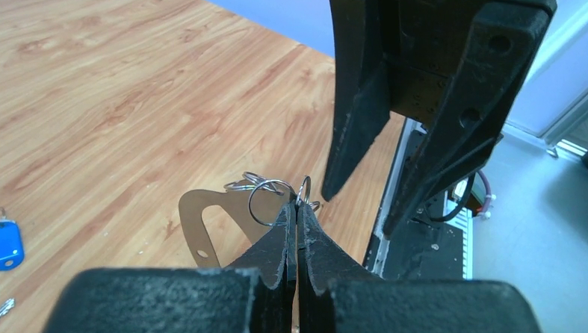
Question: Along the viewing direction, how far away is the spot at pixel column 103, row 252 (millimeters)? A rough figure will do. Digits only.
Answer: 307

Question: Along the viewing direction, how far away is the spot at pixel column 477, row 118 (millimeters)? A rough figure will do. Digits only.
Answer: 141

Question: Along the viewing direction, how far away is the spot at pixel column 76, row 142 (millimeters)? A rough figure will do. Digits only.
Answer: 383

Question: Along the viewing direction, how far away is the spot at pixel column 324, row 138 (millimeters)? A rough figure will do. Digits only.
Answer: 502

Question: Along the viewing direction, how far away is the spot at pixel column 296, row 109 (millimeters)? A rough figure will do. Digits only.
Answer: 535

